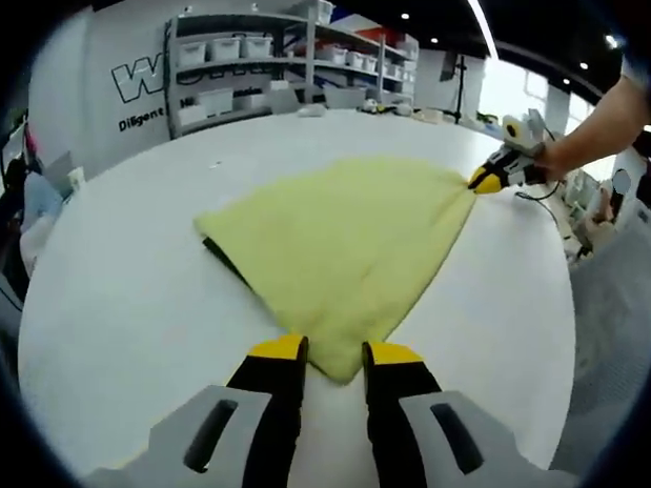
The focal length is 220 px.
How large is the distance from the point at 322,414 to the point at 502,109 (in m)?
6.107

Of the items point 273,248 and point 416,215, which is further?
point 416,215

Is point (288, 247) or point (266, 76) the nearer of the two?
point (288, 247)

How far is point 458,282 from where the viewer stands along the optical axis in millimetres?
162

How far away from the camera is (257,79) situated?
2.131 metres

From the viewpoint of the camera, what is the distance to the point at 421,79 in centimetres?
406.2

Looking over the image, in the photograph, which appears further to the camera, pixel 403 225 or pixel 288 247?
pixel 403 225

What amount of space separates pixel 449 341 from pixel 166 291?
0.706ft

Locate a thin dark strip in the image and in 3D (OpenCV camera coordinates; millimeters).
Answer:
[224,256], at (-86, 10, 176)

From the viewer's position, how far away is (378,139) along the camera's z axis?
0.543 m

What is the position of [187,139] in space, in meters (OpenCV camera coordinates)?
(-0.518, -0.388, 0.653)

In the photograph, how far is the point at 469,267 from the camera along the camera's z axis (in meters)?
0.175

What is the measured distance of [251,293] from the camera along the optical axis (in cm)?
15.2

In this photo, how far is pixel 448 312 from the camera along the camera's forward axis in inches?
5.51

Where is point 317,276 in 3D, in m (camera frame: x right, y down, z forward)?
(-0.006, 0.024, 0.164)

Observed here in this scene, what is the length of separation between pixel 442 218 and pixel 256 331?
0.227m

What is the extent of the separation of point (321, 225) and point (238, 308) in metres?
0.111

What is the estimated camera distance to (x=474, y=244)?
0.202 m
